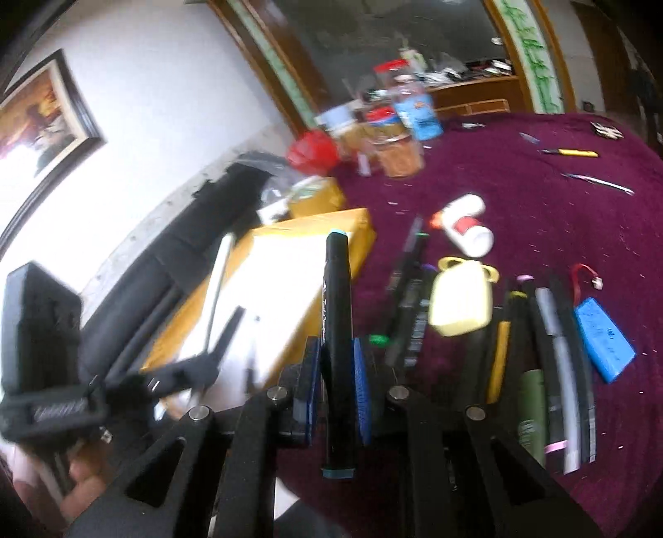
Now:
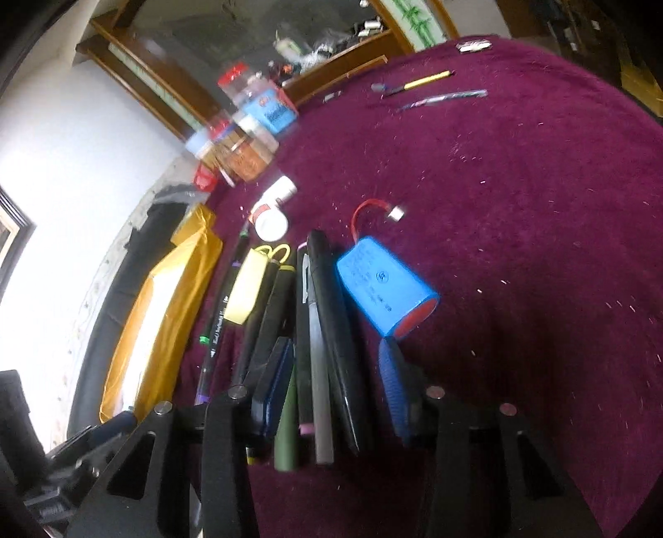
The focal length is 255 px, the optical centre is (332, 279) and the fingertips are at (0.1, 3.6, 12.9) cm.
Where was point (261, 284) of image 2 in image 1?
[487, 300]
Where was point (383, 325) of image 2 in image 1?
[613, 370]
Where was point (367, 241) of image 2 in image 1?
[593, 301]
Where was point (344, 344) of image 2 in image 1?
[591, 381]
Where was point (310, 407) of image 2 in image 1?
[562, 428]
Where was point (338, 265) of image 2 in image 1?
[578, 312]
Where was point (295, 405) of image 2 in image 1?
[545, 422]
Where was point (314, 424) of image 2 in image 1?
[568, 442]
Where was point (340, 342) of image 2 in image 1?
[589, 379]
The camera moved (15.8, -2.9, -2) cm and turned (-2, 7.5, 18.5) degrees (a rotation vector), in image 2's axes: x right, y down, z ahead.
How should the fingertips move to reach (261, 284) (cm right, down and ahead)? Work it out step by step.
Match in image 1: (487, 300)
Lens distortion: too large to triangulate
Depth ≈ 20.9 cm
Right of the camera ≈ -6.0 cm
Down from the camera ≈ 0.4 cm
From the fingertips = (right, down, depth) − fingertips = (-6.0, 0.4, 20.9) − (0.1, 3.6, 12.9) = (-6.1, -3.2, 8.0) cm
Between the fingers? no
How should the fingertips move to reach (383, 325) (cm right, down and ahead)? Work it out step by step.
Match in image 1: (613, 370)
Lens distortion: too large to triangulate
Depth ≈ 12.5 cm
Right of the camera = (x − centre x) × depth / focal length = (383 − 332) × 12.5 / 255 = 2.5 cm
Down from the camera = (y − centre y) × depth / focal length = (325 − 279) × 12.5 / 255 = 2.3 cm
From the fingertips = (right, down, depth) − fingertips = (2.5, 2.3, 12.5) − (0.1, 3.6, 12.9) = (2.4, -1.3, -0.4) cm
Between the fingers? maybe
